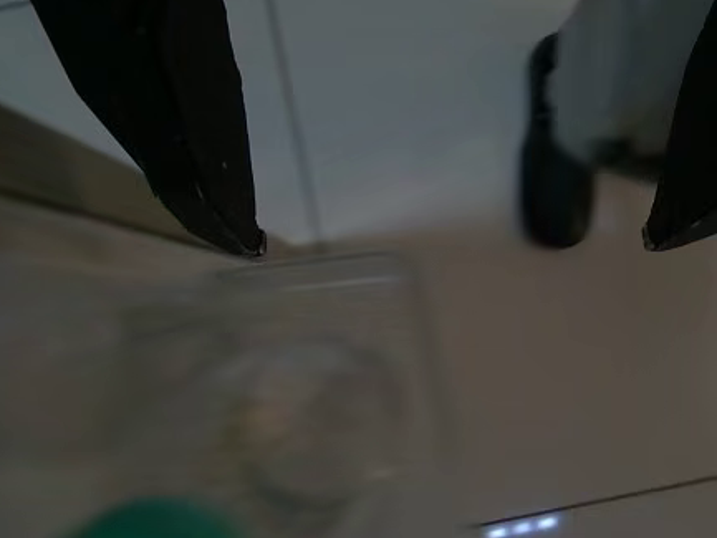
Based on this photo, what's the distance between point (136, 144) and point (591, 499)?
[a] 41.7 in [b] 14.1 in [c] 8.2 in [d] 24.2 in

d

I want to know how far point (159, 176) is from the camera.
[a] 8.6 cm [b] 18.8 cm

a

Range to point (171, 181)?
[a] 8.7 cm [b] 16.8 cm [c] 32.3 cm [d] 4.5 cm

a

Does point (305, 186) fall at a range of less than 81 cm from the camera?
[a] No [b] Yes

b

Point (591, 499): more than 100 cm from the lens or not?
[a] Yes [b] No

b

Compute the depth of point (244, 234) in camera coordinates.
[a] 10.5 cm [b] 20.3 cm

a

